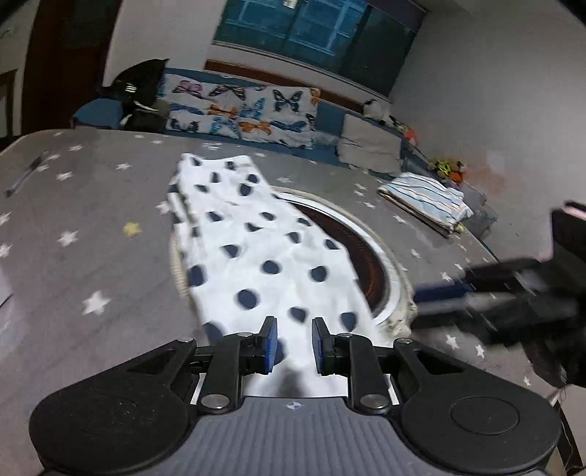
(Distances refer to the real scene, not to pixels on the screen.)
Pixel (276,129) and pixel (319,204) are 1.518 metres apart.
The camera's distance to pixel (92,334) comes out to 0.160 metres.
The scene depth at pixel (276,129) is 1.742 metres.
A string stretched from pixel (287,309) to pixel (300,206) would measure 0.221 metres.
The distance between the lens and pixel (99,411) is 0.046 metres.
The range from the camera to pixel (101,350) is 0.155 metres.
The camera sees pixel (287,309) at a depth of 0.243 metres.
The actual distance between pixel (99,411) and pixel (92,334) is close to 0.157 metres.
